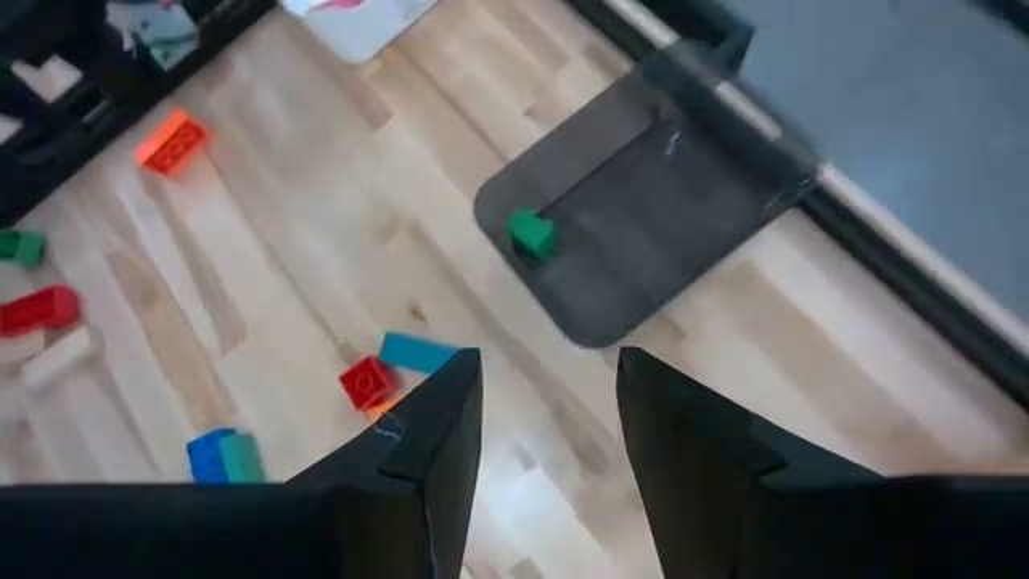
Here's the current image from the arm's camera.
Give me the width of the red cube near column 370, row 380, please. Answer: The red cube near column 370, row 380 has a width of 0.038 m.
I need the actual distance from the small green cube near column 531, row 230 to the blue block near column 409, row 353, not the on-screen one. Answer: The distance of the small green cube near column 531, row 230 from the blue block near column 409, row 353 is about 0.135 m.
